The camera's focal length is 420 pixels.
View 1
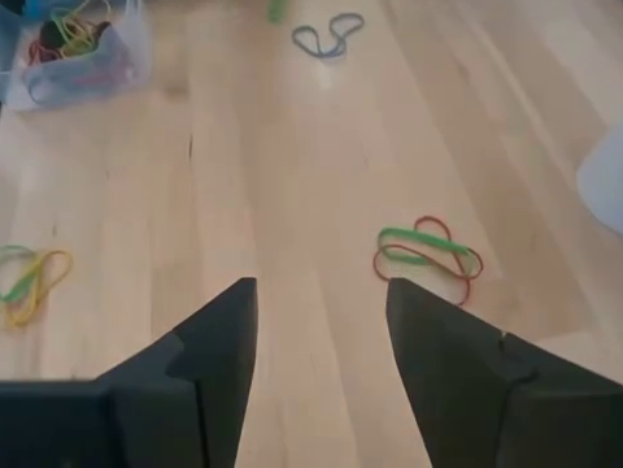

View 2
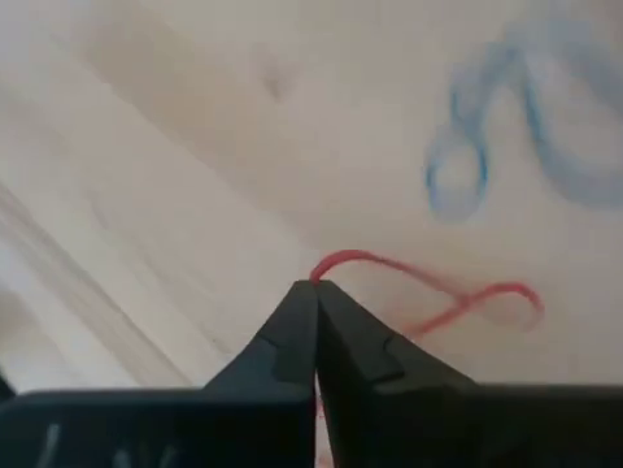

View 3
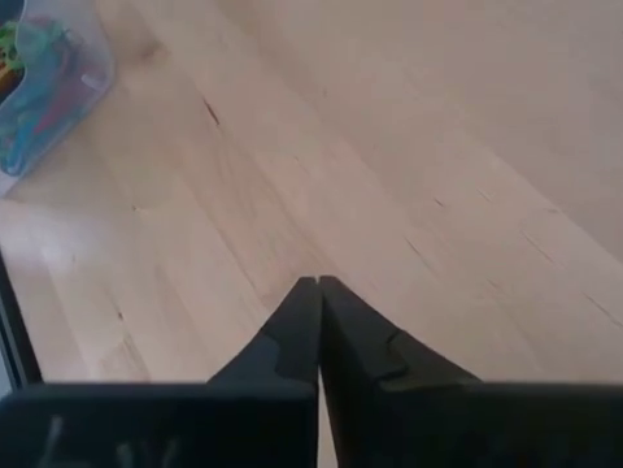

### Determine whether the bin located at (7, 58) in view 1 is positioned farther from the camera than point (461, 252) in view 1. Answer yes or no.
Yes

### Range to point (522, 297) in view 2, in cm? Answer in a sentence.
Seen from the camera, point (522, 297) in view 2 lies at a depth of 17.6 cm.

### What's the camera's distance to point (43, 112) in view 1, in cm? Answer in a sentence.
The camera is separated from point (43, 112) in view 1 by 46.3 cm.

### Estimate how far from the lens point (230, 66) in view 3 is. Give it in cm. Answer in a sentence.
From where the picture was taken, point (230, 66) in view 3 is about 28.2 cm away.

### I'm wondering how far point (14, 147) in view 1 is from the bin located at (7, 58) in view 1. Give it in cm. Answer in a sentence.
Going straight from the bin located at (7, 58) in view 1 to point (14, 147) in view 1 covers 12.9 cm.

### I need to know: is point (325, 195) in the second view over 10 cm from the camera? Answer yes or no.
Yes

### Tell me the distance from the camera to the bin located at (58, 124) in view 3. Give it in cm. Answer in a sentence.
As far as I can tell, the bin located at (58, 124) in view 3 is 33.6 cm from the camera.

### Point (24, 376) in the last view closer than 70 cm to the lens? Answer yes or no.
Yes

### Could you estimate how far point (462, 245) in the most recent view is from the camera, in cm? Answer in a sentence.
Relative to the camera, point (462, 245) in the most recent view sits at a depth of 20.7 cm.

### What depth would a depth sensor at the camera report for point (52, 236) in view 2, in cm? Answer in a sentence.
Point (52, 236) in view 2 appears at a camera distance of 24.0 cm.

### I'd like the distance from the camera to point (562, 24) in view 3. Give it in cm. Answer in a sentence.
From where the picture was taken, point (562, 24) in view 3 is about 20.7 cm away.

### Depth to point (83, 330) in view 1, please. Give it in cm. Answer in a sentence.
The camera depth at point (83, 330) in view 1 is 33.5 cm.

